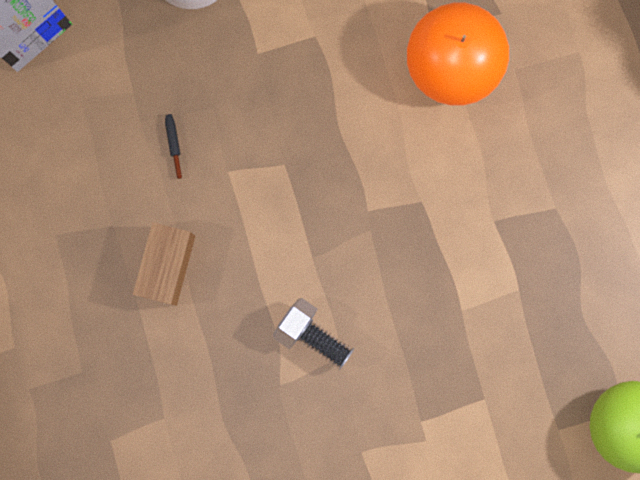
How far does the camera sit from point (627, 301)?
2.516ft

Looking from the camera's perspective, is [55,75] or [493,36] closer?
[493,36]

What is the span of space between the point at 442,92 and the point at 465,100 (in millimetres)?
19

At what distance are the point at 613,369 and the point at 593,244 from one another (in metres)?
0.09

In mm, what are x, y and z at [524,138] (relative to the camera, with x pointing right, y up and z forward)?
(153, 76, 781)

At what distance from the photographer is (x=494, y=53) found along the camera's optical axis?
0.73 meters

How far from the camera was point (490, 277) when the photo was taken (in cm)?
77.1

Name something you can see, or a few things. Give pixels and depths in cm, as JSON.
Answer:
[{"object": "block", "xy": [164, 264], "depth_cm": 75.0}]

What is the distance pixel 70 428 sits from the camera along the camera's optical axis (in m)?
0.77

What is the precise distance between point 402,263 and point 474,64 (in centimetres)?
15.5

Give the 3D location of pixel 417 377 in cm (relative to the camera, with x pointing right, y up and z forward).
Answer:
(7.2, -10.1, 76.5)

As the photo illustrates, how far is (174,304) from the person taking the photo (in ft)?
2.50

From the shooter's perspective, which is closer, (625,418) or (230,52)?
(625,418)

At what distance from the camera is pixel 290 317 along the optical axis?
2.429 ft

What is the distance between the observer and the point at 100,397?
769 mm

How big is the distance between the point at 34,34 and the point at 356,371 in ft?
1.12

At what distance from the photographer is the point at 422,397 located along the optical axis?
0.76m
